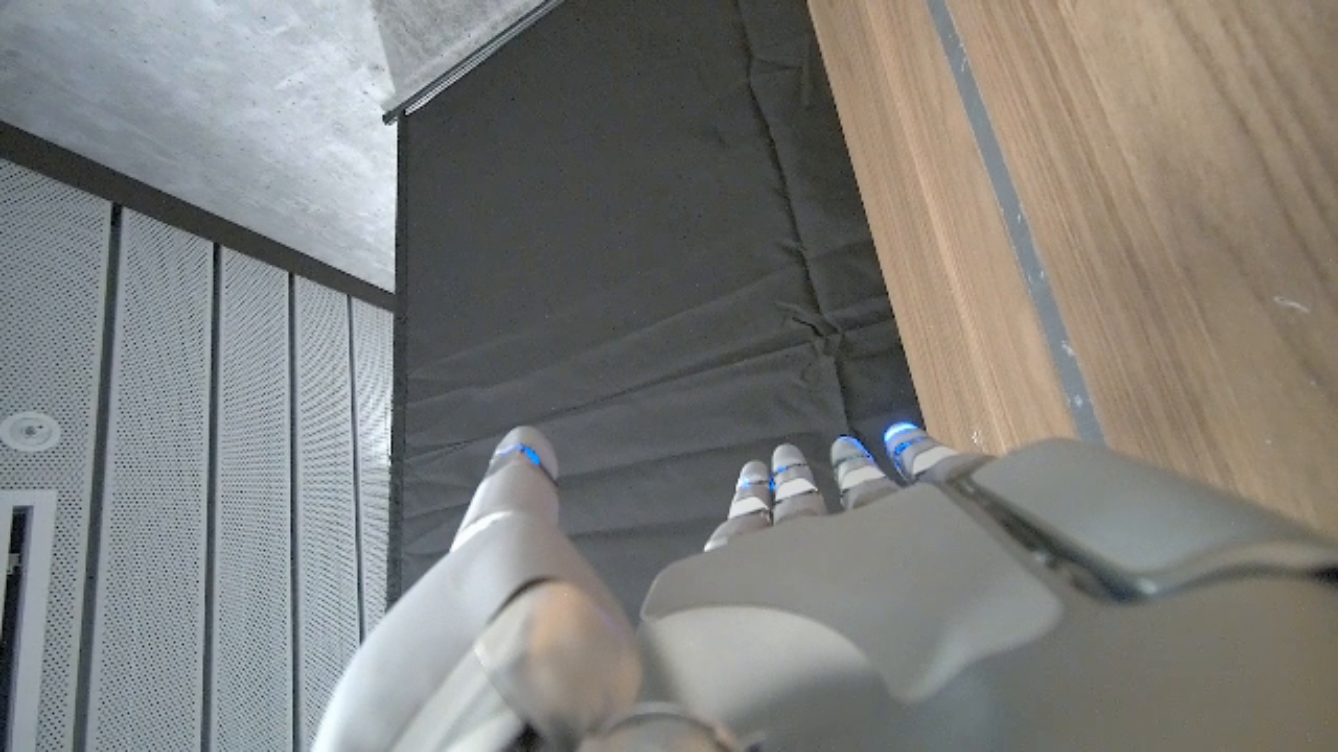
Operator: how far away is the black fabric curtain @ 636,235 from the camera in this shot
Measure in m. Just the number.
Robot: 0.746
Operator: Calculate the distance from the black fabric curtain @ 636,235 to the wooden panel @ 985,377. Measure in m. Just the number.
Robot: 0.563
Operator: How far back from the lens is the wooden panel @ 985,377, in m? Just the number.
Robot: 0.303
